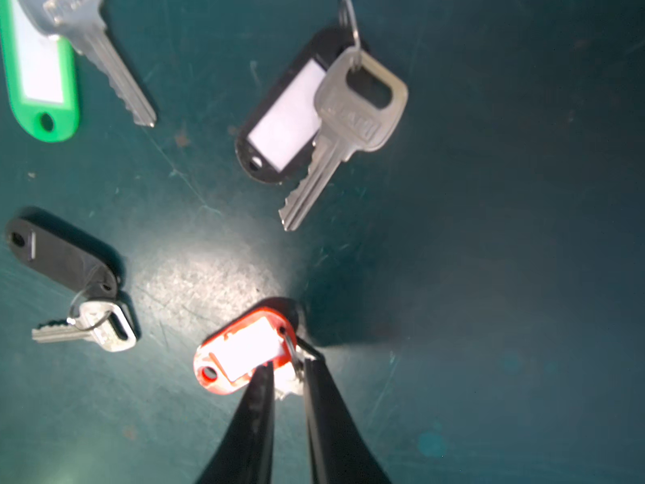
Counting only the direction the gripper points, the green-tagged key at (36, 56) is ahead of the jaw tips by 4 cm.
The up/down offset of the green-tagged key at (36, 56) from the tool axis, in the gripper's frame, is 10 cm up.
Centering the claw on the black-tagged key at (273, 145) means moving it 1 cm to the left and 7 cm up.
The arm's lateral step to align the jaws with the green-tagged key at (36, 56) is 8 cm to the left.
